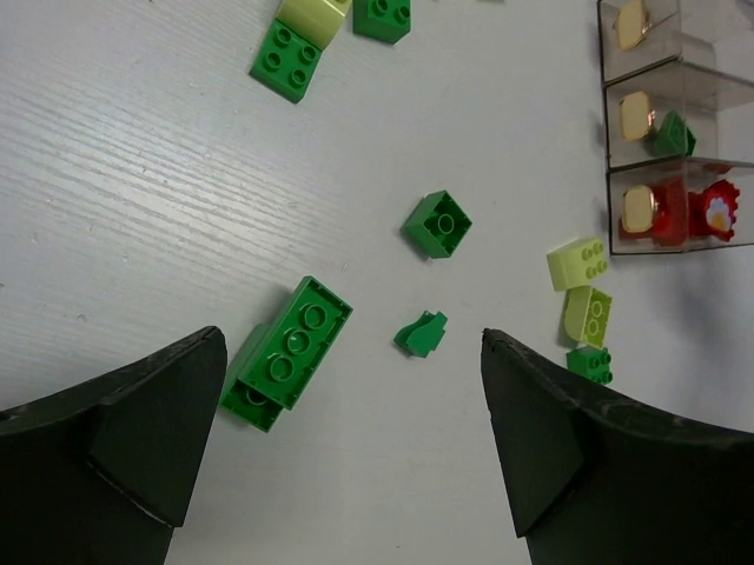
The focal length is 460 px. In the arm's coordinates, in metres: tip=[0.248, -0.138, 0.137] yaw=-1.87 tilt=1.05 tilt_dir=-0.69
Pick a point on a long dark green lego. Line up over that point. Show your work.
Long dark green lego: at (278, 370)
Where the gripper would land: (232, 326)
Error right in the picture ≈ 0.015 m
Error up in the picture ≈ -0.022 m
Picture right, in the arm's axes = (cos(yaw), sin(yaw)) = (cos(-1.87), sin(-1.87)) = (-0.295, -0.956)
Picture up, in the arm's axes = (-sin(yaw), cos(yaw)) = (0.956, -0.295)
Move = error right * picture right + error up * picture up = 0.015 * (-0.295, -0.956) + (-0.022) * (0.956, -0.295) = (-0.025, -0.008) m
New position = tip + move = (0.248, -0.138) + (-0.025, -0.008) = (0.223, -0.146) m
Distance to move = sqrt((-0.025)^2 + (-0.008)^2) = 0.026 m
Lined up to begin with (within 0.02 m)? 0.026 >= 0.02, so no
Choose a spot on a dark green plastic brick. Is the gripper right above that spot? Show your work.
Dark green plastic brick: at (286, 61)
Where the gripper would land: (232, 326)
Error right in the picture ≈ 0.021 m
Error up in the picture ≈ 0.149 m
Picture right, in the arm's axes = (cos(yaw), sin(yaw)) = (cos(-1.87), sin(-1.87)) = (-0.295, -0.956)
Picture up, in the arm's axes = (-sin(yaw), cos(yaw)) = (0.956, -0.295)
Move = error right * picture right + error up * picture up = 0.021 * (-0.295, -0.956) + 0.149 * (0.956, -0.295) = (0.136, -0.064) m
New position = tip + move = (0.248, -0.138) + (0.136, -0.064) = (0.384, -0.202) m
Distance to move = sqrt(0.136^2 + (-0.064)^2) = 0.150 m
Lined up (within 0.02 m)? 0.150 >= 0.02, so no
